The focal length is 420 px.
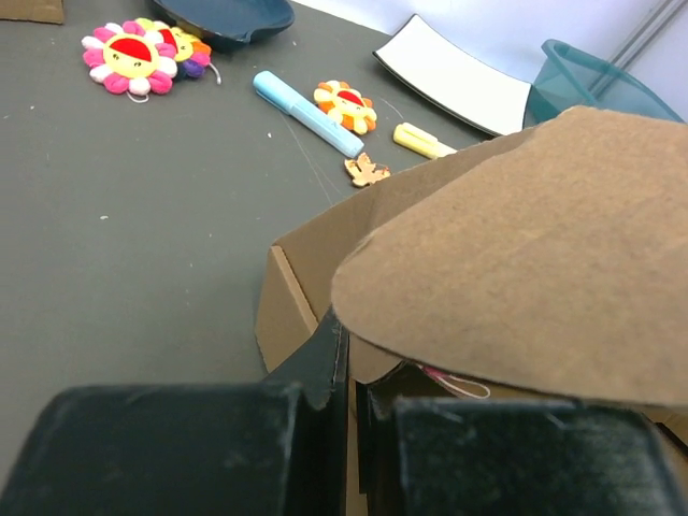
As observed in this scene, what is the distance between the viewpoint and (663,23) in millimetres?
688

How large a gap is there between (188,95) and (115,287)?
0.198 meters

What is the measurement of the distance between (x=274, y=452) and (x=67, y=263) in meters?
0.248

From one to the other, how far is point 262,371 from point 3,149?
21.1cm

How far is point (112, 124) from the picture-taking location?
0.303 metres

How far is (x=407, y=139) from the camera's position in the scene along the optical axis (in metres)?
0.431

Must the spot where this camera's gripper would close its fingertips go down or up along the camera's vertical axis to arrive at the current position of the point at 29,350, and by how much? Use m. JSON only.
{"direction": "down", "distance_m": 0.025}

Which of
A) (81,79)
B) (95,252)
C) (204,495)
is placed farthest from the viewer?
(81,79)

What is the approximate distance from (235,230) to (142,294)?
0.077m

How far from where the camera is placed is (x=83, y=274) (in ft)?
0.752

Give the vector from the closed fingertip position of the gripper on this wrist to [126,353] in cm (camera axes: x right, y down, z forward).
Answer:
(-11.6, 2.9, 6.5)

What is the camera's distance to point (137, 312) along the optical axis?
9.00 inches

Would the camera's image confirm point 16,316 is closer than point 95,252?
Yes

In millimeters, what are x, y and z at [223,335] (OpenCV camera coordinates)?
(-72, 44, 240)

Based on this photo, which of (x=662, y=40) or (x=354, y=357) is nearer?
(x=354, y=357)

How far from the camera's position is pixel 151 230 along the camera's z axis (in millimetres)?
263

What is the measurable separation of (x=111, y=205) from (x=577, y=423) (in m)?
0.288

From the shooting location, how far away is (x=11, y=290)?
0.210 metres

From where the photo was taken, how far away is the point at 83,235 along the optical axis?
0.243 meters

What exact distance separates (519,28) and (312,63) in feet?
1.355

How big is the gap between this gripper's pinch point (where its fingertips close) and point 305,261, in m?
0.043

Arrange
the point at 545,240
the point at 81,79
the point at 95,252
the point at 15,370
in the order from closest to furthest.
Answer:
the point at 545,240 < the point at 15,370 < the point at 95,252 < the point at 81,79

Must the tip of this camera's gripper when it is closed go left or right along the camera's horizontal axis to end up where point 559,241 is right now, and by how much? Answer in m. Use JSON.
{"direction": "right", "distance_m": 0.031}

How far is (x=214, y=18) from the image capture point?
41.9cm

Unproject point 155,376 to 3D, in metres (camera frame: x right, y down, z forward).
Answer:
(-0.099, 0.060, 0.212)

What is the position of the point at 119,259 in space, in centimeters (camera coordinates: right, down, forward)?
(-13.4, 0.1, 24.3)
